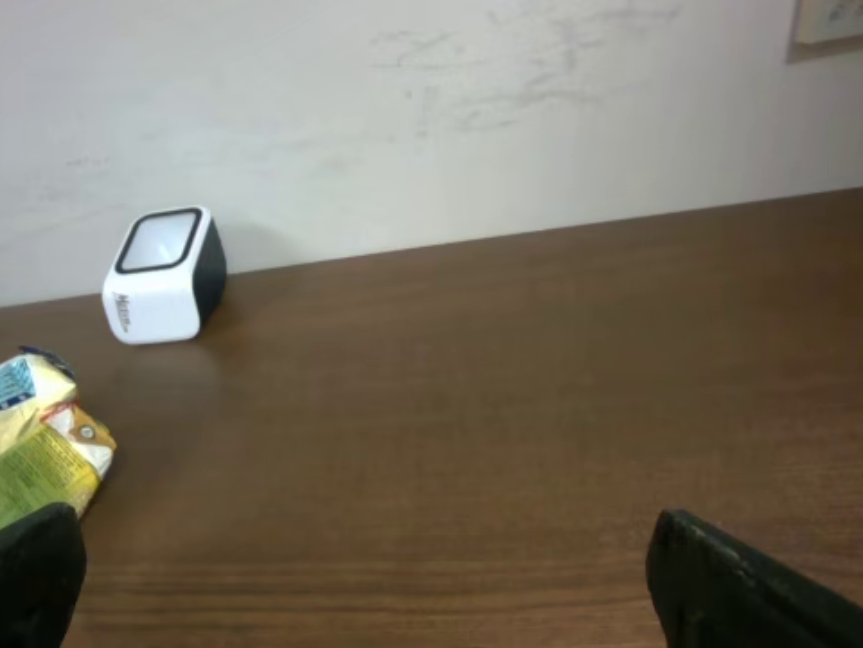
For alignment with the green packet at (0, 495), would you move the gripper left or right? Answer: The answer is left.
Still short of the green packet at (0, 495) after the jaws advance 300mm straight ahead? Answer: No.
